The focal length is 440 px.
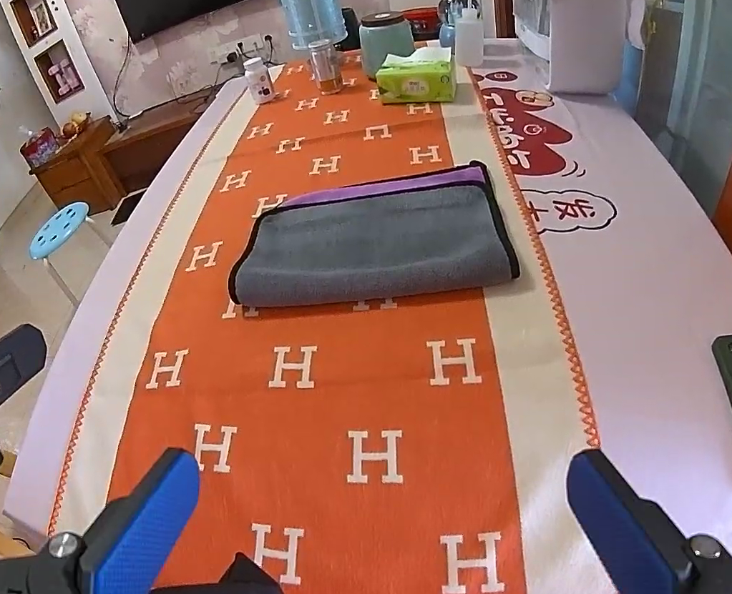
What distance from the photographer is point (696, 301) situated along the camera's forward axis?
0.363m

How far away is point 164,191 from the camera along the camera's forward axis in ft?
2.328

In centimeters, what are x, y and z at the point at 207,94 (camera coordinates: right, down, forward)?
(-92.2, -117.9, 222.5)

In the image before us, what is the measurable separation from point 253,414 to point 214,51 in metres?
2.474

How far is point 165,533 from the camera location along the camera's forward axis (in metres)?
0.089

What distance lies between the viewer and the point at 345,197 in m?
0.557

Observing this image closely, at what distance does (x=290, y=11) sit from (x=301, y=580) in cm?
105.2

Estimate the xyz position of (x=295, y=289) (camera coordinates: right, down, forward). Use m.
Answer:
(-0.073, -0.008, 0.446)

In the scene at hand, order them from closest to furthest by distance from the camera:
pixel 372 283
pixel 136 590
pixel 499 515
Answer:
pixel 136 590, pixel 499 515, pixel 372 283

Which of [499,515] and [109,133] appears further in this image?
[109,133]

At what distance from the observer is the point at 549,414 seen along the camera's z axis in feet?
1.067

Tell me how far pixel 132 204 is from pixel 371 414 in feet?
8.123

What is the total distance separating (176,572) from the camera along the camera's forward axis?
288 mm

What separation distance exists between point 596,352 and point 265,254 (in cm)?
36.7

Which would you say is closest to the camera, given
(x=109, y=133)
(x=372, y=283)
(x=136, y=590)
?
(x=136, y=590)

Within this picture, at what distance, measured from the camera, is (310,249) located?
495mm

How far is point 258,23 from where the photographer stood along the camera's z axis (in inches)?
80.28

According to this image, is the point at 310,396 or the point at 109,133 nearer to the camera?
the point at 310,396

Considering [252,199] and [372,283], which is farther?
[252,199]

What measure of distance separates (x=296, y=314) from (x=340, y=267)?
6.8cm

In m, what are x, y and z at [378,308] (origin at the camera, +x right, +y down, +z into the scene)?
(0.012, 0.011, 0.435)

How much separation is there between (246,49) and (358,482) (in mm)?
2507

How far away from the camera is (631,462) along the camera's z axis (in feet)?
0.921
